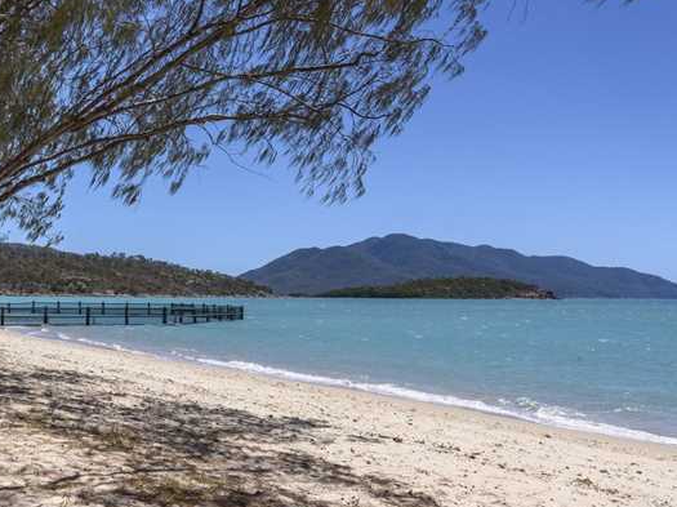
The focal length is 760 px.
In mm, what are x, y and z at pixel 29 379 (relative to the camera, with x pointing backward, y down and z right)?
(-8977, 1553, -3798)

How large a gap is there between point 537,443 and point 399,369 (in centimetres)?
1155

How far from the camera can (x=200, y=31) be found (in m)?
5.54

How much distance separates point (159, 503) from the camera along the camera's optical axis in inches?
150

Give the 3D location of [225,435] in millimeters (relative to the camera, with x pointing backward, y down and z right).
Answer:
(-6583, 1601, -1002)

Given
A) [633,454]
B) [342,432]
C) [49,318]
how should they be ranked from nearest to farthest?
[342,432] → [633,454] → [49,318]

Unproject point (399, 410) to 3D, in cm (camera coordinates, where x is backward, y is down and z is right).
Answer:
(-1130, 233, 88)

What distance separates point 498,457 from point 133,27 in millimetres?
5218

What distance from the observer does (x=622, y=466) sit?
8.14 meters

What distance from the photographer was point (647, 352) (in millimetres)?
30708

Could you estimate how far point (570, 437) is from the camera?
10428mm

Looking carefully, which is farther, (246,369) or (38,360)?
(246,369)

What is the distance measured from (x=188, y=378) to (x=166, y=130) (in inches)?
299

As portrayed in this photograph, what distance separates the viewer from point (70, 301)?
66.0 metres

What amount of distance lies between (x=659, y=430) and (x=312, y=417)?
644 centimetres

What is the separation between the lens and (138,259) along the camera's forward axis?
245 feet

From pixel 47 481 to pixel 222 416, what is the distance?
13.1 feet

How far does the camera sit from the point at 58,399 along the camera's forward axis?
7.50 m

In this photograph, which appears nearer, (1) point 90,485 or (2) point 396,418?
(1) point 90,485

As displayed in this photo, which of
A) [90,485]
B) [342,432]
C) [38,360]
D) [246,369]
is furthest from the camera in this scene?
[246,369]

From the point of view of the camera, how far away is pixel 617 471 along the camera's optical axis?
774 centimetres

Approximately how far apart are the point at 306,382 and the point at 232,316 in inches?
1275
